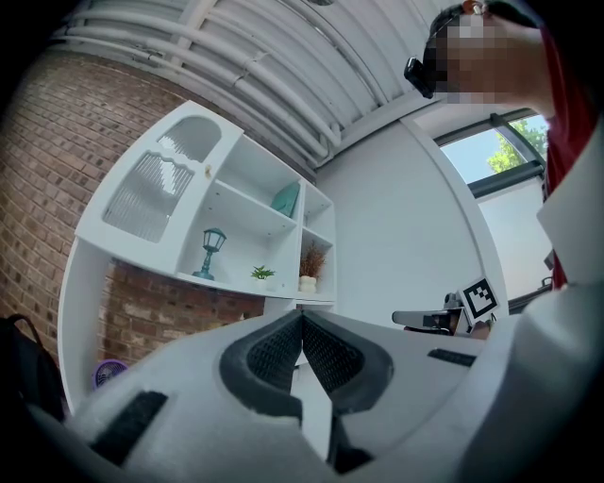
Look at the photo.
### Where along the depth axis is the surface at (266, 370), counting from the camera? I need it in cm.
Somewhere near 6.2 centimeters.

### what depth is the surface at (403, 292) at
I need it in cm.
Roughly 64.6 centimeters.

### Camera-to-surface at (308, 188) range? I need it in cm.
84.3 centimeters, roughly.

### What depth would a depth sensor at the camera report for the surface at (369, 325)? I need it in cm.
About 7.9 centimeters from the camera.

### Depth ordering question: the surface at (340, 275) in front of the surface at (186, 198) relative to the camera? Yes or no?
No

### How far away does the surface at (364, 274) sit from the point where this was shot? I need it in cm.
I'd say 84.5 centimeters.

